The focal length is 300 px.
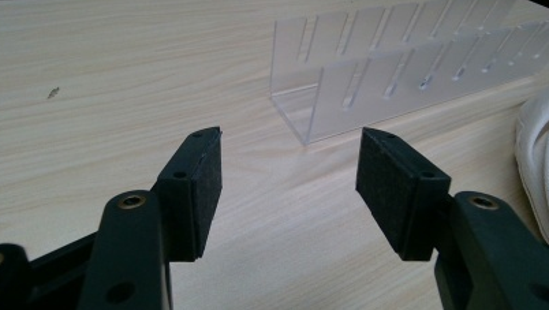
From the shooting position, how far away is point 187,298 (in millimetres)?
151

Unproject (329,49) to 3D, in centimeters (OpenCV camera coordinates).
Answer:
(4.7, -9.0, 25.4)

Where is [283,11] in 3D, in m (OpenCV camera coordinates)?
(0.012, -0.190, 0.390)

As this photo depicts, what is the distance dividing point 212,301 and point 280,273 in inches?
1.51

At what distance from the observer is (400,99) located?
240mm

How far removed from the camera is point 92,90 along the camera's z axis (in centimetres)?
25.1

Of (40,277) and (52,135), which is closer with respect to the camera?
(40,277)

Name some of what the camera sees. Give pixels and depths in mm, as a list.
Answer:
- rack (392,63): 203 mm

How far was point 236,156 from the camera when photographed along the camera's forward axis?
0.22 metres

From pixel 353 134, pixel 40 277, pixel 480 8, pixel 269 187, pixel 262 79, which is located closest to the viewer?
pixel 40 277

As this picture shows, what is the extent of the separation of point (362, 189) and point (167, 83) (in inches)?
8.48

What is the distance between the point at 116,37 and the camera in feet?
1.02

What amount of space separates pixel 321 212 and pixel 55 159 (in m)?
0.18

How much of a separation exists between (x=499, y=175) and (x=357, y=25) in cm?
16.3

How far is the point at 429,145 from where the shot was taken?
0.24m

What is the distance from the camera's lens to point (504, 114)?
0.28 m

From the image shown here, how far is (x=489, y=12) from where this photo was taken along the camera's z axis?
12.41 inches
